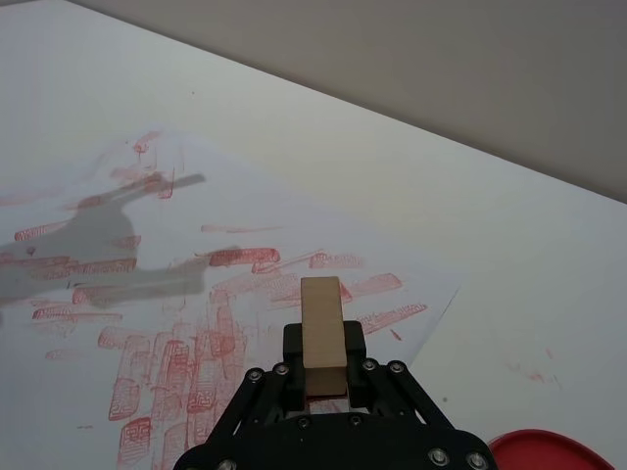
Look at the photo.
How far back from pixel (558, 29) is pixel (68, 55) along the optical axis? I need it in centimeters. Around 19.6 cm, I think.
Compute the depth difference, pixel (193, 172) minus pixel (237, 410). I need it in centimeters. Close to 17.3 cm.
From this vantage point, how far off is pixel (463, 412)? I need it in centimeters. Roughly 17.9 cm from the viewpoint.
